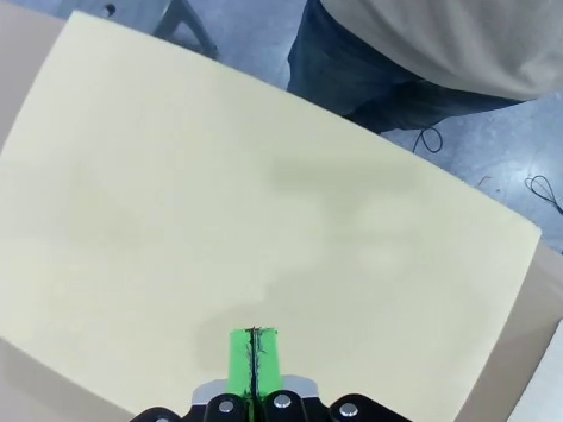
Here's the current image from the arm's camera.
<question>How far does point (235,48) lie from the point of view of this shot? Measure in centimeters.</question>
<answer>Its depth is about 123.9 cm.</answer>
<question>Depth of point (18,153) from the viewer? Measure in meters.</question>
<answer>I'd say 0.242 m.</answer>
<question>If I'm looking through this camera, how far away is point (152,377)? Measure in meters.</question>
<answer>Maybe 0.240 m.</answer>
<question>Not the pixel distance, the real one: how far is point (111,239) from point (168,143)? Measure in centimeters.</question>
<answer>I get 6.6 cm.</answer>
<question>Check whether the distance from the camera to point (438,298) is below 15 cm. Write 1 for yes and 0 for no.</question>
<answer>0</answer>
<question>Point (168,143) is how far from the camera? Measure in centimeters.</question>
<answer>Approximately 24.1 cm.</answer>
